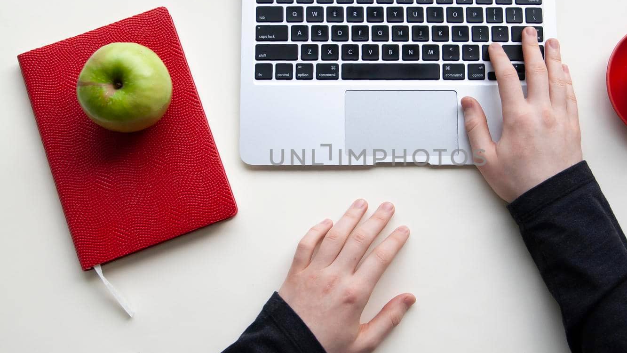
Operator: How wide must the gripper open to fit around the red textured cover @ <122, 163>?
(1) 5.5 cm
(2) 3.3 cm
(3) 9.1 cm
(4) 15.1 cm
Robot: (4)
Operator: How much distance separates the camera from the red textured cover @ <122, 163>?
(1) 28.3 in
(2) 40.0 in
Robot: (1)
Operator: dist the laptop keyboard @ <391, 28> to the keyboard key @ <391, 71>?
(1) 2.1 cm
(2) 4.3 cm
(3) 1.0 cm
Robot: (2)
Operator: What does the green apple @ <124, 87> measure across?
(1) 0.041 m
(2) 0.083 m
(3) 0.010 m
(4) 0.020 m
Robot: (2)
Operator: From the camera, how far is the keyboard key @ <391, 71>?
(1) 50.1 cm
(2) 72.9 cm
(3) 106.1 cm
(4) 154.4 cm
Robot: (2)
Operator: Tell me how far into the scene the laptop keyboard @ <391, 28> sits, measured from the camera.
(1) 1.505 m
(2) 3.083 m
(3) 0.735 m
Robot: (3)
